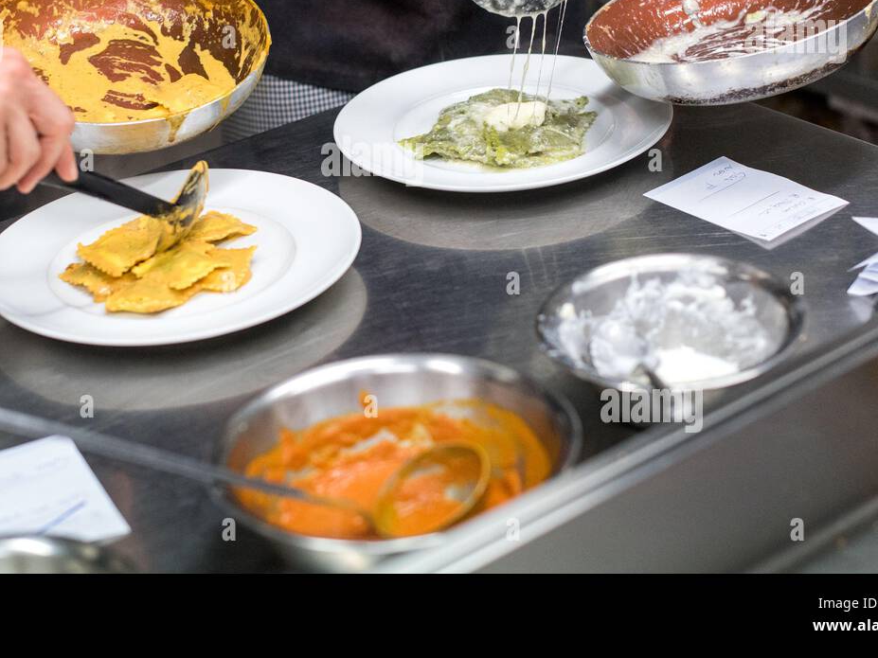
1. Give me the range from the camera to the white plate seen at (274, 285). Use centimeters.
144.2 centimeters.
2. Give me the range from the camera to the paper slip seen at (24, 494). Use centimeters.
126.9 centimeters.
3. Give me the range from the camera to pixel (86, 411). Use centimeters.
135.0 centimeters.
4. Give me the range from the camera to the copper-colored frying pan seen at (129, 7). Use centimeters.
173.9 centimeters.
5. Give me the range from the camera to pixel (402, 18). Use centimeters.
191.4 centimeters.
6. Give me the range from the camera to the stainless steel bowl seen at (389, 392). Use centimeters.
129.6 centimeters.
